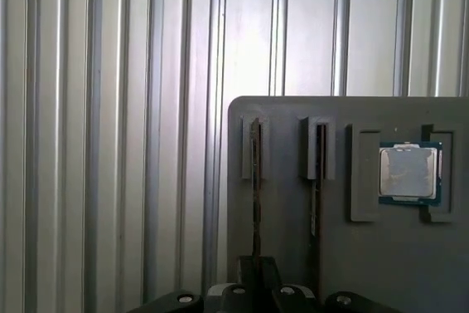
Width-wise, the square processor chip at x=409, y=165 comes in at 3.3 centimeters.
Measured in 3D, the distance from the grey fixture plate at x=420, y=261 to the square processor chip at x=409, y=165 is 6.1 centimeters.
